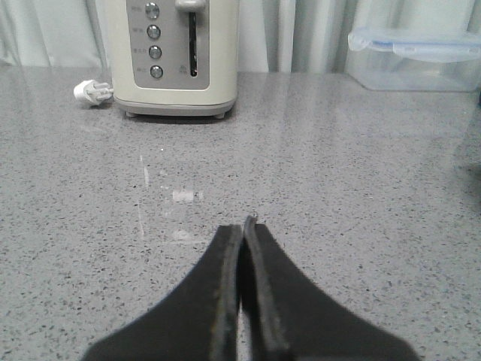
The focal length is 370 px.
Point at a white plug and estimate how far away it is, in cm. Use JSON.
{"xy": [91, 92], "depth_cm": 45.8}
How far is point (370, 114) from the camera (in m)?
0.50
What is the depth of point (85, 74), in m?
0.61
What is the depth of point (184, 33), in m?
0.39
